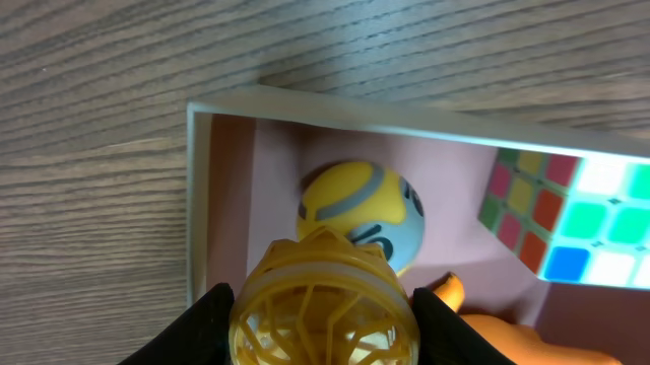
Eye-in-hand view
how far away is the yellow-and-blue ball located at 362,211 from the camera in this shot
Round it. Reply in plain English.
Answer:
The camera sees the yellow-and-blue ball located at 362,211 at a depth of 5 inches.
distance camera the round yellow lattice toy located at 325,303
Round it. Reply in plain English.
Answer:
From where the picture was taken, the round yellow lattice toy located at 325,303 is about 3 inches away.
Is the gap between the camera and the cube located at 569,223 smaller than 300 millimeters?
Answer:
Yes.
